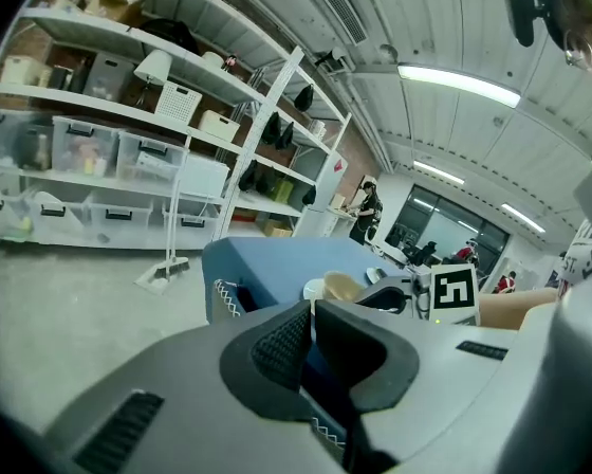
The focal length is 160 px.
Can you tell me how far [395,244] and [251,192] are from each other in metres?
4.69

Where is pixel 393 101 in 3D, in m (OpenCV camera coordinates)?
(1.565, -2.201, 1.781)

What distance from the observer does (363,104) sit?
6.019 ft

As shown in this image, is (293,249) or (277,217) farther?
(277,217)

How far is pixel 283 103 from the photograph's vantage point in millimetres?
1571

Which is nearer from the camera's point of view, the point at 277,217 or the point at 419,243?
the point at 277,217

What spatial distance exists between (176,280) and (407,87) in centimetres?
338.5

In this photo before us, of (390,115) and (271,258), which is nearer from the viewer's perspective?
(271,258)

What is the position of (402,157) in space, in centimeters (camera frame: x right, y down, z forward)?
(295.0, -220.3, 356.4)

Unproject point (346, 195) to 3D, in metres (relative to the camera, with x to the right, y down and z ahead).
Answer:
(1.264, -1.051, 3.807)

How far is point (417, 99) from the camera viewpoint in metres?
1.46

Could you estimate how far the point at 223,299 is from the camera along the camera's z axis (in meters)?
0.18

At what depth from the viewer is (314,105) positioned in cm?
145.8

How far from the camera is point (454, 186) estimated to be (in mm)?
3272

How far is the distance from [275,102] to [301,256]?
1222 mm

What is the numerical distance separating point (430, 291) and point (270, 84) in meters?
2.12

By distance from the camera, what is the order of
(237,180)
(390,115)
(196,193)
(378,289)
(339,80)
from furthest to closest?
1. (390,115)
2. (339,80)
3. (237,180)
4. (196,193)
5. (378,289)

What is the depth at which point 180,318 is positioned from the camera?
832 mm

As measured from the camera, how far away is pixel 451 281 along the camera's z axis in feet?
0.50

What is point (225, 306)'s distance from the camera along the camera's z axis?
0.18 m

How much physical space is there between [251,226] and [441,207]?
5281 millimetres

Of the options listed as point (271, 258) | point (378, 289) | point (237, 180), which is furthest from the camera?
point (237, 180)

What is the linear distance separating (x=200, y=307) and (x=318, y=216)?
186.7 centimetres
